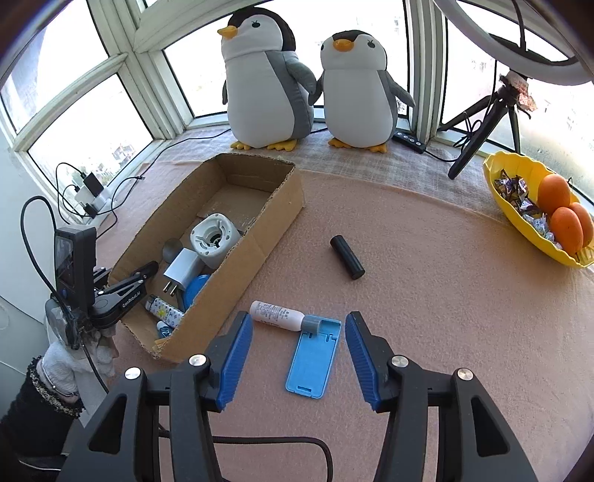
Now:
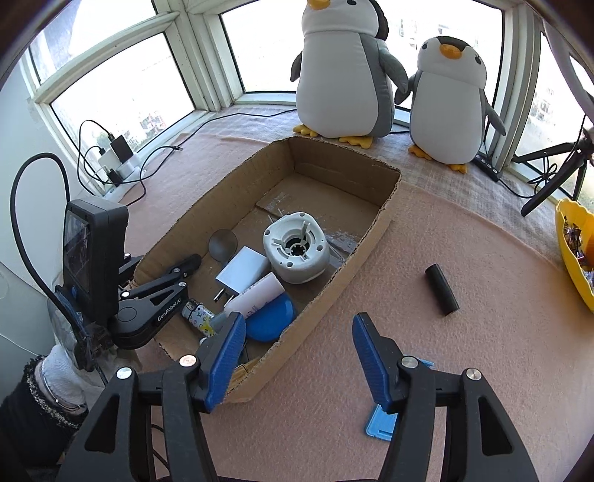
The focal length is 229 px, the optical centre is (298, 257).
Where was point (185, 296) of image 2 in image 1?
[145, 292]
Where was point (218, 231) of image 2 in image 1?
[169, 241]
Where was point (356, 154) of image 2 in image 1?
[262, 158]
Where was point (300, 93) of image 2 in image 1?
[230, 114]
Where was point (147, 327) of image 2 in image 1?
[114, 311]
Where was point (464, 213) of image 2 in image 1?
[378, 187]
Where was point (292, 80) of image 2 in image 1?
[224, 102]
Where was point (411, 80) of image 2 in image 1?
[319, 80]
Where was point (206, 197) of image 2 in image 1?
[155, 215]
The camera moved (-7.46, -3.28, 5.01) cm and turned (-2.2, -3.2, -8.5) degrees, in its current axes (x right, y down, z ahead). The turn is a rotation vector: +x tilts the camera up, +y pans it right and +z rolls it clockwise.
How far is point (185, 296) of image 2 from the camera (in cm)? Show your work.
Match in image 1: (145, 292)
Lens distortion: too large to triangulate
Depth: about 19.0 cm
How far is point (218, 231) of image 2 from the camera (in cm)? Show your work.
Match in image 1: (169, 241)
Lens distortion: too large to triangulate
Depth: about 26.2 cm
